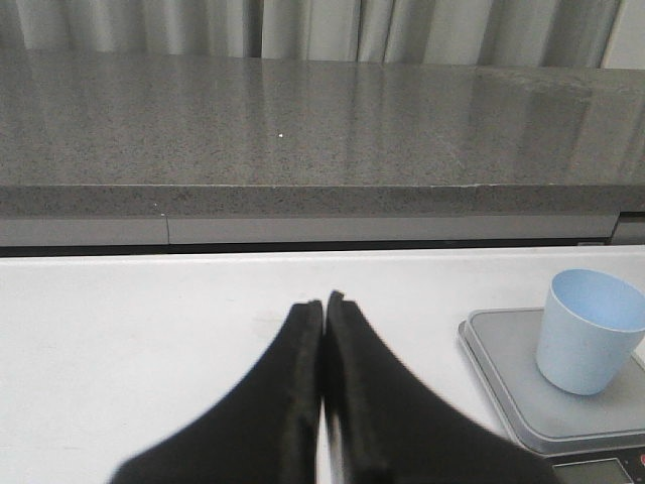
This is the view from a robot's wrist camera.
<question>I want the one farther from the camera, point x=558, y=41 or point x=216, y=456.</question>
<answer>point x=558, y=41</answer>
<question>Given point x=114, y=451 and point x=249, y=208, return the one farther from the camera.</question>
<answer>point x=249, y=208</answer>
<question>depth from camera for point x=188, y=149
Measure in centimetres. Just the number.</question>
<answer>64.7</answer>
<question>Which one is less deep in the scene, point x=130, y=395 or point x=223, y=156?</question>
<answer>point x=130, y=395</answer>
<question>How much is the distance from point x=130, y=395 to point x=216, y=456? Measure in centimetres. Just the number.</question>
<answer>41.6</answer>
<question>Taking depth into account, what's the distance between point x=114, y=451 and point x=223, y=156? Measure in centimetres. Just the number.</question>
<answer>36.2</answer>
